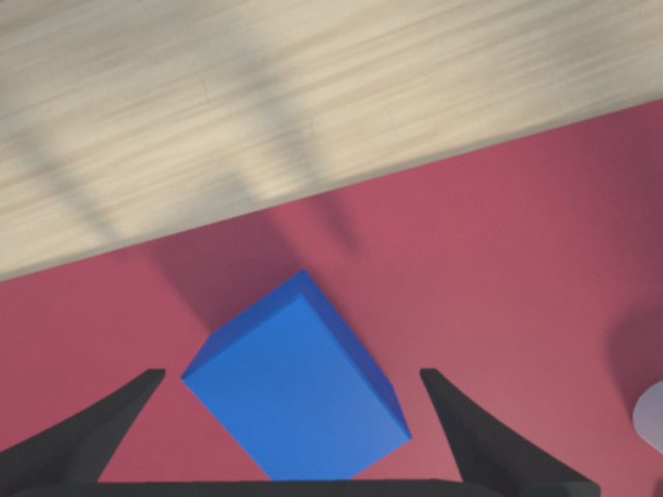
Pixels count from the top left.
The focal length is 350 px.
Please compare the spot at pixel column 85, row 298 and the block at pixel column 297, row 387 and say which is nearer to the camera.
the block at pixel column 297, row 387
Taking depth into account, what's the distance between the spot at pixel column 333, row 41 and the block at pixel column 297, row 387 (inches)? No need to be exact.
about 6 inches
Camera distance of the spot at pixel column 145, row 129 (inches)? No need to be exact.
about 6 inches
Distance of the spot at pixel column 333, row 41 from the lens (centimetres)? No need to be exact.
about 15 centimetres
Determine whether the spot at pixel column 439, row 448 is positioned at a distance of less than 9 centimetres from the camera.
no
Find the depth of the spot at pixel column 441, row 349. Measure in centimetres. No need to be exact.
about 17 centimetres
